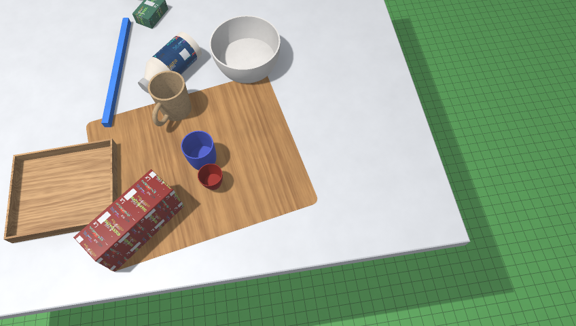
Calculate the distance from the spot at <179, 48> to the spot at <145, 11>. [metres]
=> 0.176
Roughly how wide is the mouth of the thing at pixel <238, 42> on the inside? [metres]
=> 0.143
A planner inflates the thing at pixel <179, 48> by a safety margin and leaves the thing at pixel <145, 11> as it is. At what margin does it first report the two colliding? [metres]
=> 0.097
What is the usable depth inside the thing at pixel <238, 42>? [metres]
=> 0.056
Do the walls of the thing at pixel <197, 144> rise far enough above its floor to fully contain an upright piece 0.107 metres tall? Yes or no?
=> No.
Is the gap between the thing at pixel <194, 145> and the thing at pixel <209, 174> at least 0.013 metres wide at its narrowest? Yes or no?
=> No.
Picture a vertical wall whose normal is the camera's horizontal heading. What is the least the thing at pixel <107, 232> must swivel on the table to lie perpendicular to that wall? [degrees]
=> 43
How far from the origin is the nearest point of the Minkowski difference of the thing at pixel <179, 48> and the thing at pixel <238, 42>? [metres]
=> 0.025
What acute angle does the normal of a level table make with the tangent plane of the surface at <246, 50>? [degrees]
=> 90
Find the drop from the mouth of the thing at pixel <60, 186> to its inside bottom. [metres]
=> 0.022
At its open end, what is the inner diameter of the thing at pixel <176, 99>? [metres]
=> 0.064
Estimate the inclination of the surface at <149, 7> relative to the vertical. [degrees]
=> 90
